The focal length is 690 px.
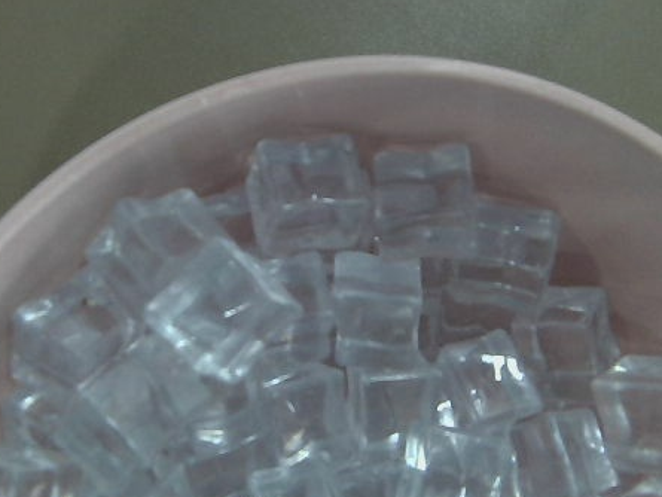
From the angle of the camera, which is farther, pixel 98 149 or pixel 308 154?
pixel 308 154

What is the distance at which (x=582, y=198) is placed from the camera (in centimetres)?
16.2

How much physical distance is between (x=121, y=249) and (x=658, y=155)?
114mm

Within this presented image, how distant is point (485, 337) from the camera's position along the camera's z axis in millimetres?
182

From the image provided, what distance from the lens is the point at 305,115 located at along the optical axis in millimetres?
147

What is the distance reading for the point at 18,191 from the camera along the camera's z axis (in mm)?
211

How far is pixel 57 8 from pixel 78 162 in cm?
11.4

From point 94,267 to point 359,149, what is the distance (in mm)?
66

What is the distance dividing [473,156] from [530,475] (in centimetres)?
8.0

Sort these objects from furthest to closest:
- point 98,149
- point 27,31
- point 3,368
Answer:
1. point 27,31
2. point 3,368
3. point 98,149

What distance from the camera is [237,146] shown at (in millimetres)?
149

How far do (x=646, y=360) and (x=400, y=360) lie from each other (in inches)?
2.33

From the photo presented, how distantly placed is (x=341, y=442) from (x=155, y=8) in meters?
0.147

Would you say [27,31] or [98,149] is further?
[27,31]

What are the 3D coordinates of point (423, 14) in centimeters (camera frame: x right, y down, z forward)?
(3.2, -8.0, 23.4)

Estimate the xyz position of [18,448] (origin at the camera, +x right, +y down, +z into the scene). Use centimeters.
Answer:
(-6.8, 4.4, 14.9)

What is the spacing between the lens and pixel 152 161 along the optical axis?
13.9 centimetres

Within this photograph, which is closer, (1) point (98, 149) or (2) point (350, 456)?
(1) point (98, 149)

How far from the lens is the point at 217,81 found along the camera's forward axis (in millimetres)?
222

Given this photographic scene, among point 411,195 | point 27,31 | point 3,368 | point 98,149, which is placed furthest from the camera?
point 27,31

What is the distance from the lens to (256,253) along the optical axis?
16.4cm

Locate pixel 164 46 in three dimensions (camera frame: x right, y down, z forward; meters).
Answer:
(-0.055, -0.066, 0.219)

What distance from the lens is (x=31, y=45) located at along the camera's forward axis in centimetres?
21.2
